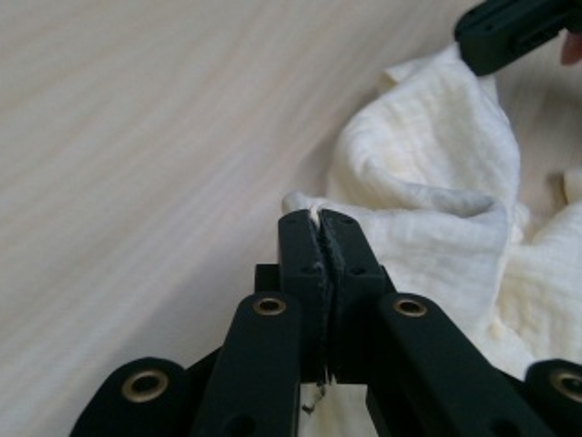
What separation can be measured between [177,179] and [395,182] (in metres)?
0.095

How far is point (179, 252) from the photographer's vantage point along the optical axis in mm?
159

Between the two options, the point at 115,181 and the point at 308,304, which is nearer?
the point at 308,304

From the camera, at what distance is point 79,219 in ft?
0.520

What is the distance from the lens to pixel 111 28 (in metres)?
0.225

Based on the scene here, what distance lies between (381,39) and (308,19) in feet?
0.168

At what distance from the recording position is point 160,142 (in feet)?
0.614

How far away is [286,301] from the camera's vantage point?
0.238 ft

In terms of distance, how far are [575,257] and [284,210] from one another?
0.414 feet

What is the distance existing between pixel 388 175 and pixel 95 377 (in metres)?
0.131

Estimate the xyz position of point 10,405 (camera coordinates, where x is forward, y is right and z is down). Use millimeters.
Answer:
(121, -89, 59)

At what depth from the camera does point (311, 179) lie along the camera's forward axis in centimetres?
19.3

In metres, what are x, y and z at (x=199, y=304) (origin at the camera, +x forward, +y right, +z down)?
(0.150, -0.035, 0.033)

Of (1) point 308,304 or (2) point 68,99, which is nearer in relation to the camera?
(1) point 308,304

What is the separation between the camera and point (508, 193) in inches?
6.60

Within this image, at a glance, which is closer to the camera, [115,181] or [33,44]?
[115,181]

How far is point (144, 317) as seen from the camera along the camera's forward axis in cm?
14.3

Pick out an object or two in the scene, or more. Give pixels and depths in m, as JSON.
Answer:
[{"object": "cloth", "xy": [441, 162], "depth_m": 0.180}]
